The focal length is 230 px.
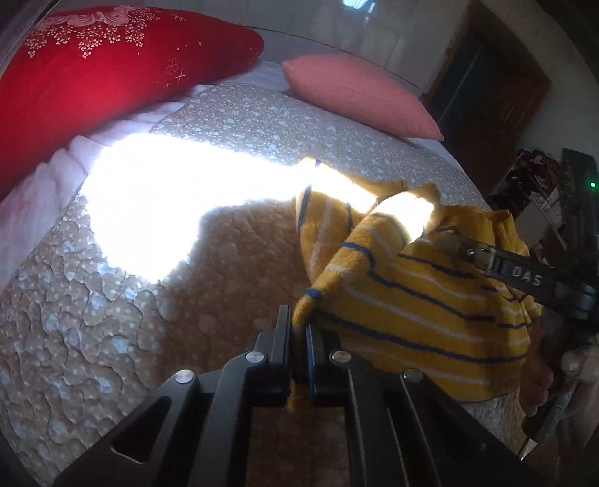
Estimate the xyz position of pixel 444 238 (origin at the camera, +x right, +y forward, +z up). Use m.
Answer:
(0.143, 0.191, 0.012)

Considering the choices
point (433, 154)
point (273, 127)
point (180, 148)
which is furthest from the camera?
point (433, 154)

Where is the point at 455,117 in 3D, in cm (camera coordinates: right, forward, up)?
(213.4, 218.3, 181.0)

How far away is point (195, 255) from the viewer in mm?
155

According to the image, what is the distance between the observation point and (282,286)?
16.3 centimetres

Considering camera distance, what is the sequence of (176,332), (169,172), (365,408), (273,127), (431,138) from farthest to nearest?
(431,138) → (273,127) → (169,172) → (176,332) → (365,408)

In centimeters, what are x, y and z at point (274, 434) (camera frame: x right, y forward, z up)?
(-1.3, 9.9, -10.4)

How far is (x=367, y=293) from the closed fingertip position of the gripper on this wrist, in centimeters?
5.3

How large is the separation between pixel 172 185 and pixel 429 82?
2886 millimetres

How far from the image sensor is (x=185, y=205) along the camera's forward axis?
17.9 centimetres

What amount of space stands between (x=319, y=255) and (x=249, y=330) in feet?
0.245

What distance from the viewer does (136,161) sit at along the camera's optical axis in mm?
191

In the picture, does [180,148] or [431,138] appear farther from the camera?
[431,138]

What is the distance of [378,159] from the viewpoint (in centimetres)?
37.6

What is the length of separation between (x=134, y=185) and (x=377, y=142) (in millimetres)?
429

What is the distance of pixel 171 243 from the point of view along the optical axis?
15.3 cm

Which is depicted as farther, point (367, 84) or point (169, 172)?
point (367, 84)

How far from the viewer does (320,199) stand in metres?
0.205

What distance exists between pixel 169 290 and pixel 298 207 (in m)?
0.127

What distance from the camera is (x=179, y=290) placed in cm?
13.5

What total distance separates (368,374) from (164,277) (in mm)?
135

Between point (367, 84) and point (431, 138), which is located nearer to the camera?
point (367, 84)

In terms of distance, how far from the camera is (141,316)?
0.114 m

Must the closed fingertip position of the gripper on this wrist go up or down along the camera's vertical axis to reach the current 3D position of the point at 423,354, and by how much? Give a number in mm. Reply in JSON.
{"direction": "down", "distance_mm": 40}

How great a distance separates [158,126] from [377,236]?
0.309 metres

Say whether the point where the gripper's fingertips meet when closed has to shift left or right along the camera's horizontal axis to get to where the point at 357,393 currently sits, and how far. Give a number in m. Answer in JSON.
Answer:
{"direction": "right", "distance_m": 0.018}

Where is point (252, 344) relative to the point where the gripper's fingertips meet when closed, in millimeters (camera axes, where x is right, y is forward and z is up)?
(-27, 1, -23)
